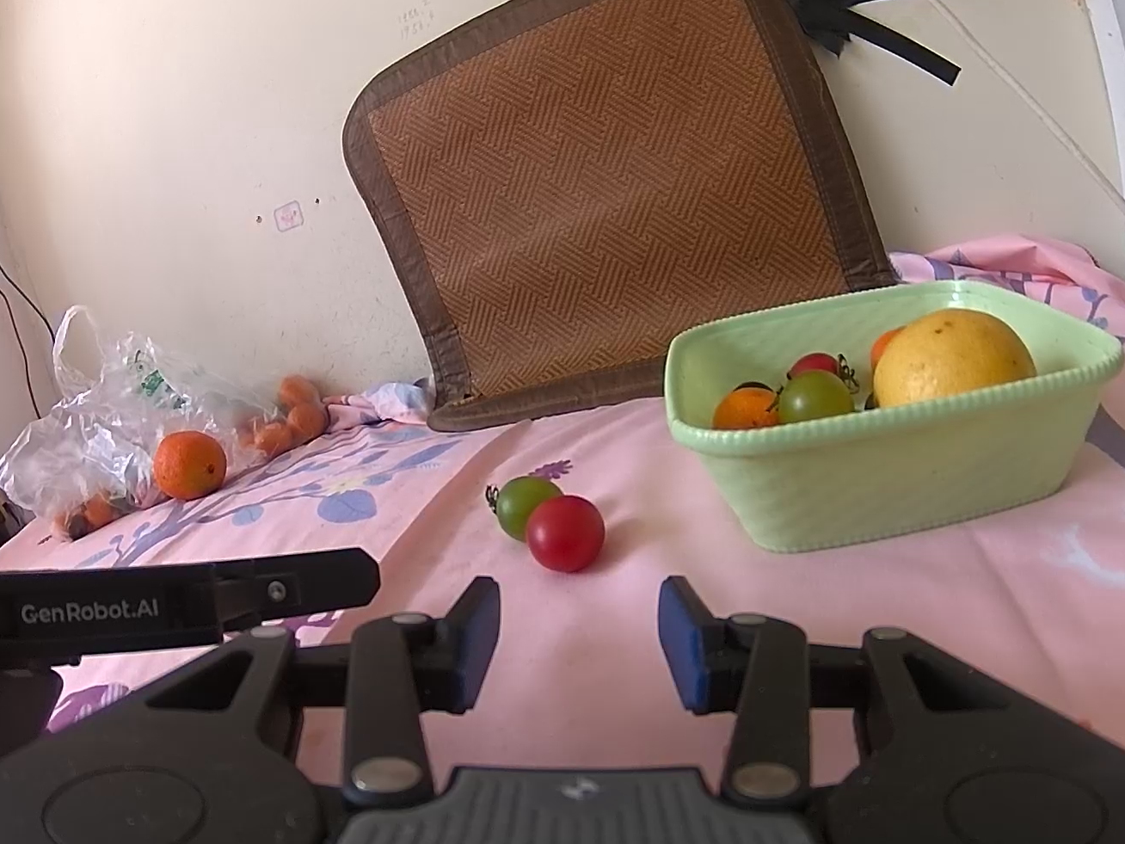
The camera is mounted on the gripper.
Prompt: On the screen, which way vertically is the red tomato at pixel (563, 533) from the green tomato at pixel (816, 394)? Up or down?
[1] up
[2] down
Response: [2]

Prompt: What horizontal direction, left or right, takes the red tomato at pixel (563, 533) to the big yellow fruit at pixel (955, 351) in this picture?
[1] right
[2] left
Response: [1]

Prompt: The plastic bag at pixel (76, 467): which way does the green tomato at pixel (816, 394) have to move to get there, right or left?
[1] right
[2] left
Response: [2]

Prompt: Can you tell me if the red tomato at pixel (563, 533) is too wide for a gripper that opens to 6 centimeters?
[1] Yes
[2] No
Response: [2]

Prompt: In camera depth, does carrying the plastic bag at pixel (76, 467) to the red tomato at pixel (563, 533) take it farther from the lens or closer to the lens?
[1] closer
[2] farther
Response: [1]

